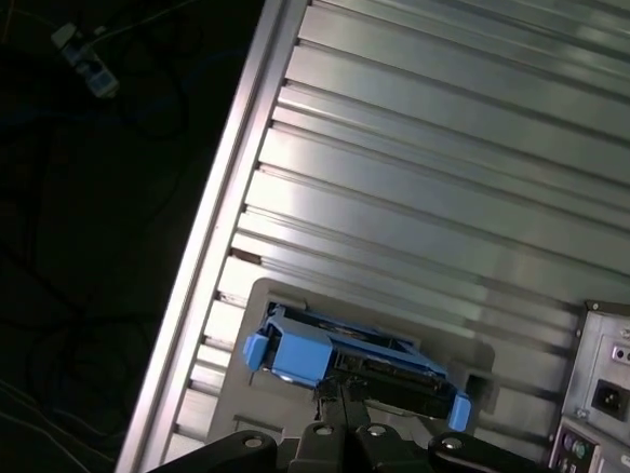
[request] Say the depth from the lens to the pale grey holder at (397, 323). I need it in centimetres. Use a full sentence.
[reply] From where the picture was taken, the pale grey holder at (397, 323) is about 37.0 centimetres away.
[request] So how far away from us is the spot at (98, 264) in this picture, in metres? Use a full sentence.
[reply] Measured from the camera, the spot at (98, 264) is 1.169 metres away.
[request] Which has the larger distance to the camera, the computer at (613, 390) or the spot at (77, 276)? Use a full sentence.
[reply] Comparing how far the computer at (613, 390) and the spot at (77, 276) are from the camera, the farther is the spot at (77, 276).
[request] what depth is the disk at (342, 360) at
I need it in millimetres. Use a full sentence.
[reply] The distance between the lens and the disk at (342, 360) is 217 millimetres.
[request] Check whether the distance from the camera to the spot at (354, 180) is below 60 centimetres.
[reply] Yep
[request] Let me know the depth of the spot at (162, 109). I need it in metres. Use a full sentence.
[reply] The distance between the lens and the spot at (162, 109) is 1.197 metres.
